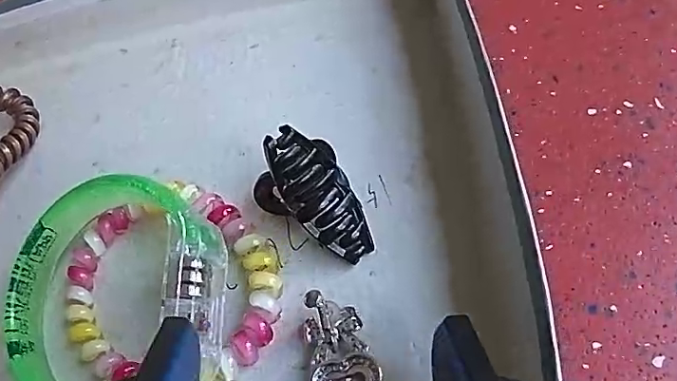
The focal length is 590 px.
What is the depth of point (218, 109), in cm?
20.2
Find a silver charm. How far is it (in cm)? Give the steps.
Position in the image: (347, 374)
Opposite edges: (309, 361), (370, 354)
Apparent size = sqrt((370 - 309)^2 + (361 - 354)^2) = 61 px
Actual size: about 1.6 cm
Depth = focal length * actual size / apparent size = 590 * 1.6 / 61 = 15.5 cm
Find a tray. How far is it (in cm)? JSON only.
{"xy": [162, 66], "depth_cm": 21.9}
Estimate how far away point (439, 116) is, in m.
0.183
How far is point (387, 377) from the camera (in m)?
0.144
